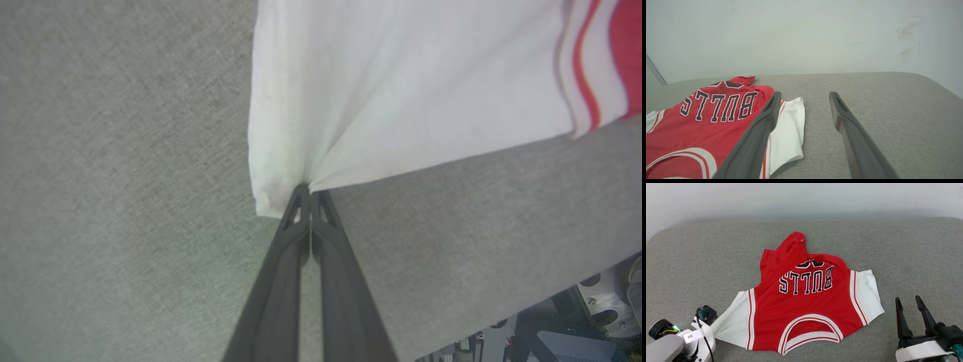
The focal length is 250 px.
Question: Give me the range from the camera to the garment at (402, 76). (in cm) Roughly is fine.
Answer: 8 cm

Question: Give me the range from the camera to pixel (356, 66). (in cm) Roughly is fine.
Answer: 9 cm

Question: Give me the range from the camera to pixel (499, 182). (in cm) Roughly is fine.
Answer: 9 cm

